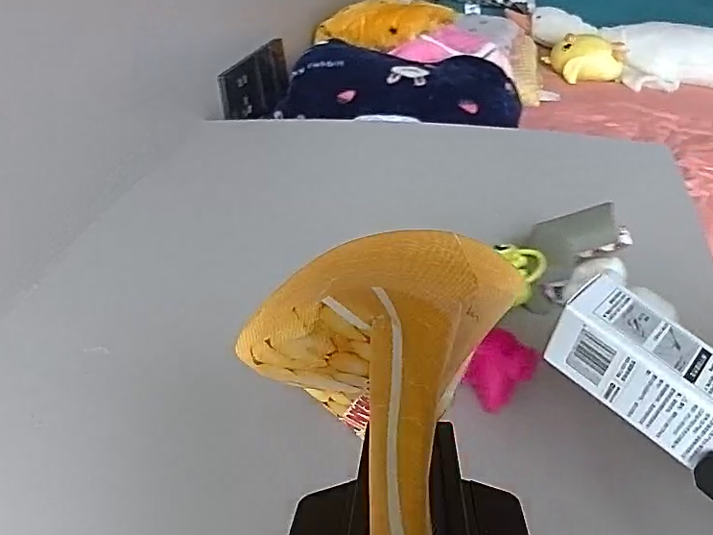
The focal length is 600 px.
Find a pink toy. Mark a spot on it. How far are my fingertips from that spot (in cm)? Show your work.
Where the fingertips would meet: pixel (414, 469), depth ≈ 13.1 cm
Pink toy: pixel (502, 364), depth ≈ 27.7 cm
Forward = object depth - fingertip depth = 27.7 - 13.1 = 14.6 cm
Right of the fingertips ≈ 4.1 cm
Down from the fingertips ≈ -1.1 cm
Straight-line distance = sqrt(forward^2 + right^2 + down^2) = sqrt(14.6^2 + 4.1^2 + (-1.1)^2) = 15.2 cm
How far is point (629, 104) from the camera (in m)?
1.371
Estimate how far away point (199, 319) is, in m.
0.350
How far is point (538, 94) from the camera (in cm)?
137.5
